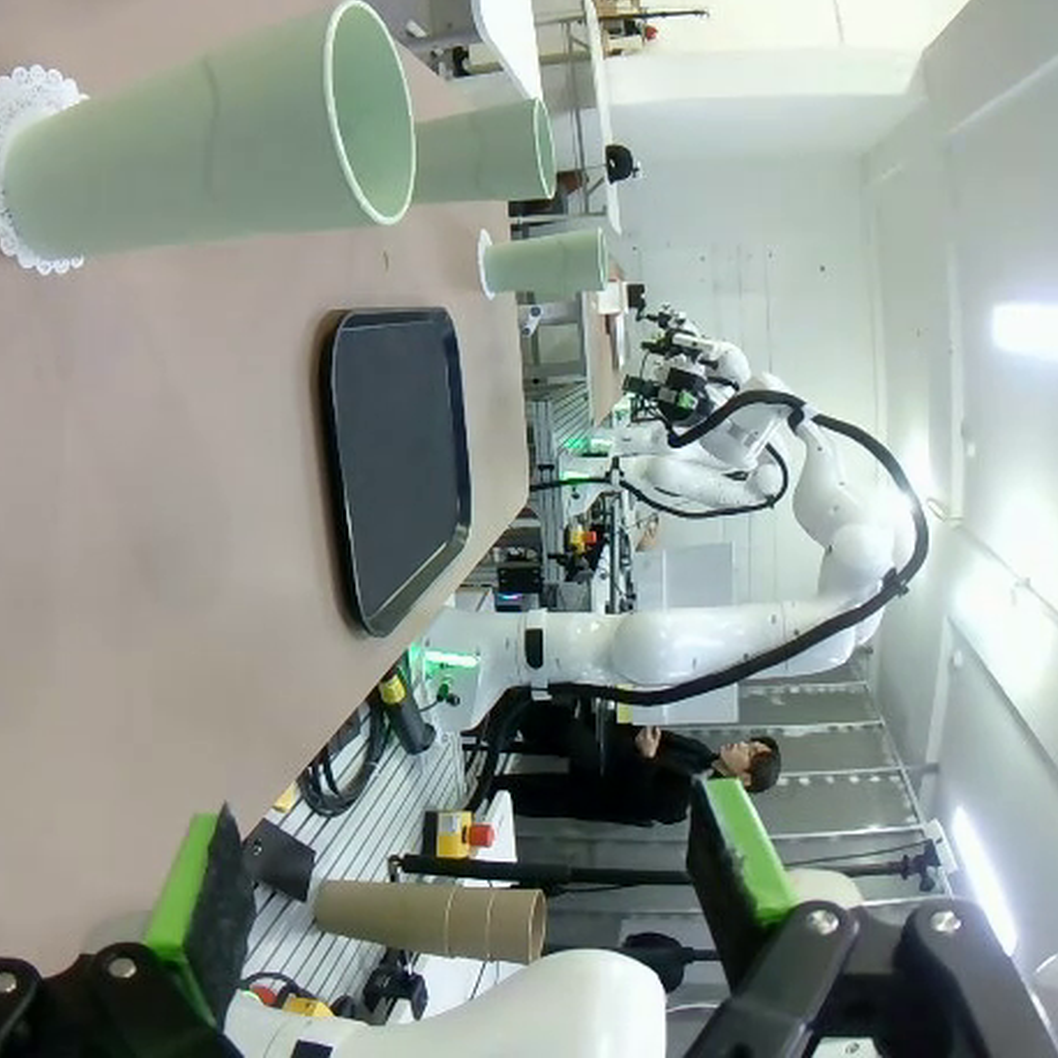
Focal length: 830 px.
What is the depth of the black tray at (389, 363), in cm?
73.8
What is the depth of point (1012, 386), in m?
3.059
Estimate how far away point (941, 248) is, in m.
3.547
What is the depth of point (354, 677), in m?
0.640
